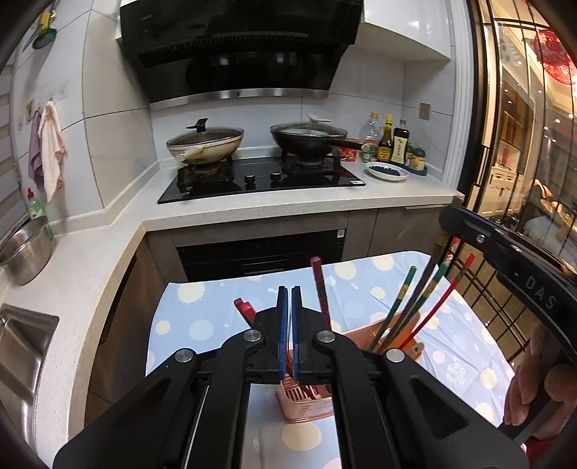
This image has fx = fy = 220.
### distance from the surface at <228, 317> to the surface at <271, 82> in inches?
Approximately 39 inches

### With the surface at <459, 351> as zero, what's the depth of the surface at <369, 106> in inches?
Approximately 31 inches

### Work out how far the surface at <137, 91> is from the camera's viewpoint. Measure in inches.
Approximately 26 inches

### Using depth, how far is the surface at <459, 351> from the surface at <137, 91> in inches?
Approximately 54 inches

### What's the distance from my viewpoint to the surface at <191, 80> in inches?
Approximately 30 inches

### For this image, determine the depth of the surface at <228, 317>. Measure in inches.
Approximately 15 inches

